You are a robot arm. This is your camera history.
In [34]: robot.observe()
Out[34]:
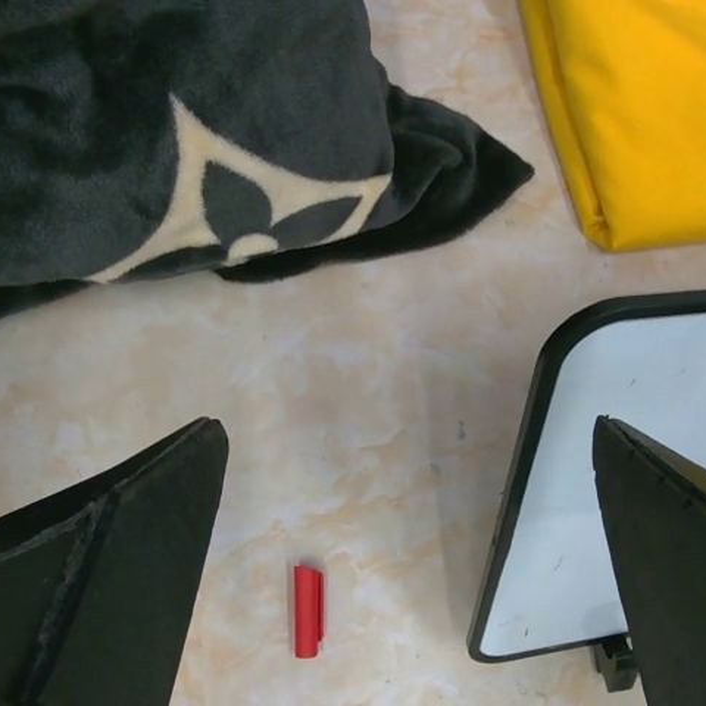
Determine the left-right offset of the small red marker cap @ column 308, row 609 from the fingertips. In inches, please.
Left by 1.9 in
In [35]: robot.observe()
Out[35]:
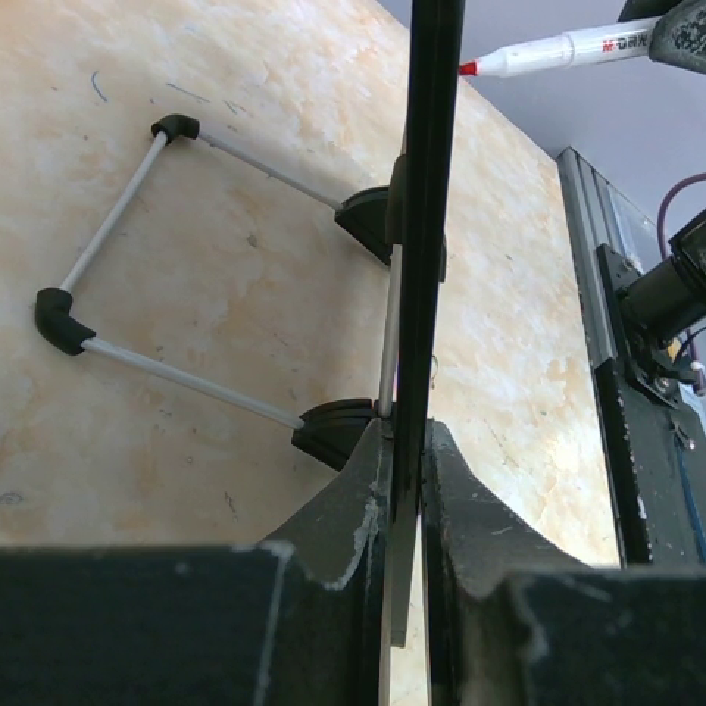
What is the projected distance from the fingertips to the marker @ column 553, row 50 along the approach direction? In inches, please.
4.1 in
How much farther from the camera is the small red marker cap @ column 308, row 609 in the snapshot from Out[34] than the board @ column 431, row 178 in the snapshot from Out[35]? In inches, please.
8.7 in
